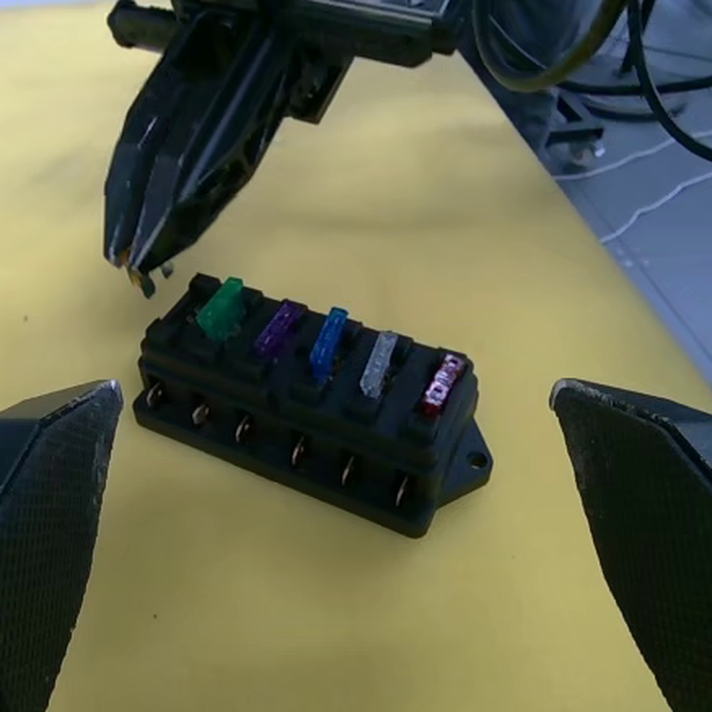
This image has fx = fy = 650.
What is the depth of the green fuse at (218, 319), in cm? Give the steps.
Physical size ~ 1.5 cm
Opposite edges: (205, 335), (240, 294)
Size in the image = sqrt((240 - 205)**2 + (335 - 294)**2) = 54 px
Distance from the camera = focal length * physical size / size in the image = 650 * 1.5 / 54 = 18.1 cm
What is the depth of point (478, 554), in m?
0.163
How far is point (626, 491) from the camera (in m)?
0.083
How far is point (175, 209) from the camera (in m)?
0.151
